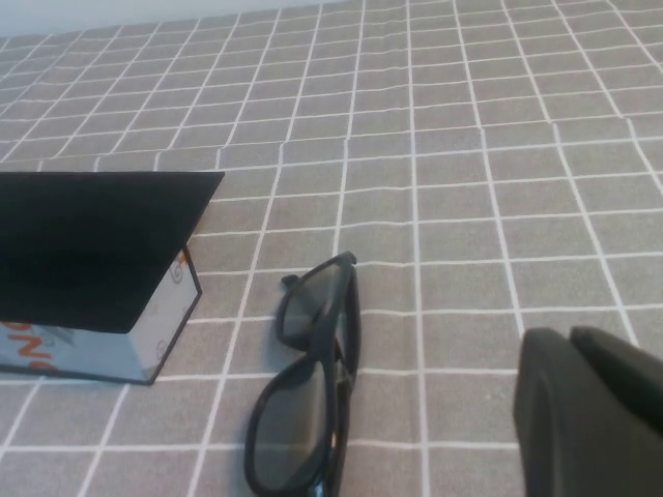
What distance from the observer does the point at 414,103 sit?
0.525 meters

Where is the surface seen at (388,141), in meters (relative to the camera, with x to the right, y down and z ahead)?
(0.045, -0.092, 0.481)

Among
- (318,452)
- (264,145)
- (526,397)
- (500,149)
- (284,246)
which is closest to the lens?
(526,397)

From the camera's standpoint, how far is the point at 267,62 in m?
0.643

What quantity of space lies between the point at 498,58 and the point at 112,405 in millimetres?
445

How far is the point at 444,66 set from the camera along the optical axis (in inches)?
22.61

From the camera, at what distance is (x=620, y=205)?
1.254ft

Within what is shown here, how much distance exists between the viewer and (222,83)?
2.025 feet

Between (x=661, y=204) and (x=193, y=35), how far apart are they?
0.557m

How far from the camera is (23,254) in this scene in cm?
35.0

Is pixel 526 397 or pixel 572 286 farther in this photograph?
pixel 572 286

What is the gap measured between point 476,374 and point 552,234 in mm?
117

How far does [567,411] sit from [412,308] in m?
0.254

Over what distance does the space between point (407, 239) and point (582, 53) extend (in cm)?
29.7

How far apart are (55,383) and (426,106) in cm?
34.9

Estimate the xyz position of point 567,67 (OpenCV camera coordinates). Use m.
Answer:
(0.201, -0.165, 0.537)

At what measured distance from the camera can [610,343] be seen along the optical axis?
0.354 ft

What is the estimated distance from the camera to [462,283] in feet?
1.139

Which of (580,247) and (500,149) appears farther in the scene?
(500,149)

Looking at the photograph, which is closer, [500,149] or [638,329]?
[638,329]

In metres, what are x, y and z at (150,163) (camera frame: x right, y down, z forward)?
(-0.142, -0.079, 0.501)

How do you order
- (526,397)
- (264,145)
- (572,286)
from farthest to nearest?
1. (264,145)
2. (572,286)
3. (526,397)

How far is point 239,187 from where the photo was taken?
457 mm
